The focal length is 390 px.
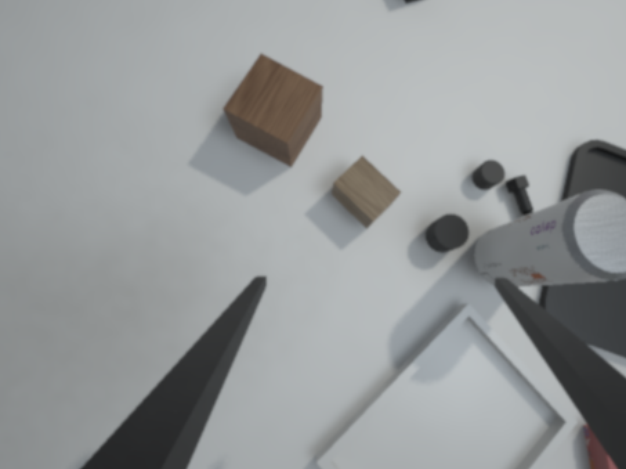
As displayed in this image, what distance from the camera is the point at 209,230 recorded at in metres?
0.337

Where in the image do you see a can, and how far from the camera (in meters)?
(567,242), 0.202 meters

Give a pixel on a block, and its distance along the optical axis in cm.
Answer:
(365, 191), 30.5 cm

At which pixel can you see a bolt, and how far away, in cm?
(520,194), 32.7 cm

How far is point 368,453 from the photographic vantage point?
1.003ft

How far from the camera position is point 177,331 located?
32.5 centimetres

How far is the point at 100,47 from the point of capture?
36.5 centimetres

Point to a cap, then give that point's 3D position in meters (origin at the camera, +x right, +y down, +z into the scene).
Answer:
[447,233], at (0.111, -0.002, 0.307)

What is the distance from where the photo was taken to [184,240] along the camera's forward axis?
0.336 meters

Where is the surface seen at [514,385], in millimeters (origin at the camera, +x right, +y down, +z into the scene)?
(169, 125, 312)

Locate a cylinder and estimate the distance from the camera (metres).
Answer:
(488, 175), 0.323 metres

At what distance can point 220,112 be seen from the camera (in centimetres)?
35.5

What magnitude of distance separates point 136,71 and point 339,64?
0.184 meters

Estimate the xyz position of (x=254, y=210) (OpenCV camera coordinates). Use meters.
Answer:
(-0.048, -0.022, 0.340)

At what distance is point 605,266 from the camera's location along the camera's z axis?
7.75 inches

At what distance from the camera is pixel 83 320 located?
0.327 meters
